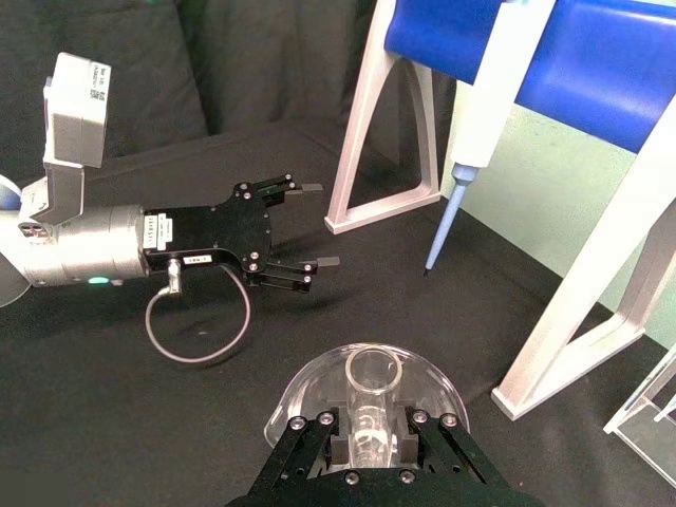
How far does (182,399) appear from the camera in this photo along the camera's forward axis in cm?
34.0

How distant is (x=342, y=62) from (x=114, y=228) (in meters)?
0.574

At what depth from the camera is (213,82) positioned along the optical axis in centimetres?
68.7

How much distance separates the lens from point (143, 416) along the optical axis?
0.329 metres

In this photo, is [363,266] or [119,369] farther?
[363,266]

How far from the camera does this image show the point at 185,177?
617mm

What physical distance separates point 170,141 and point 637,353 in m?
0.695

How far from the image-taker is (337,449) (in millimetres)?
136

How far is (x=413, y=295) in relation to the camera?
0.435m

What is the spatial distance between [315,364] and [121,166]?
0.563 m

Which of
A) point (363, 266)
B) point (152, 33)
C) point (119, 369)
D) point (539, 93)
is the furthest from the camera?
point (152, 33)

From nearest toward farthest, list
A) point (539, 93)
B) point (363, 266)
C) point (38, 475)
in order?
point (539, 93)
point (38, 475)
point (363, 266)

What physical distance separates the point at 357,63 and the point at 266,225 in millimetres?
529

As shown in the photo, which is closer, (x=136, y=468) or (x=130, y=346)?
(x=136, y=468)

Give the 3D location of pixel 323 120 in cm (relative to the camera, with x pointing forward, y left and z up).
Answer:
(76.9, 2.4, 24.7)

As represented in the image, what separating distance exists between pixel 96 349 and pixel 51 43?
1.423 ft

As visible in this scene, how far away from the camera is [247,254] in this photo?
0.322m

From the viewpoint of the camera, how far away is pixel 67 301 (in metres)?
0.424

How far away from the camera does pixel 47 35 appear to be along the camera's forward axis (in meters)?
0.540

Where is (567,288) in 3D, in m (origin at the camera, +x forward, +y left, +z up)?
(0.270, -0.151, -0.023)

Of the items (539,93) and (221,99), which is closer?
(539,93)

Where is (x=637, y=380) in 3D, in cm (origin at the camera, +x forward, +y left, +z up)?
(35.6, -26.0, -10.9)

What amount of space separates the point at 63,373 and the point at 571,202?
766mm
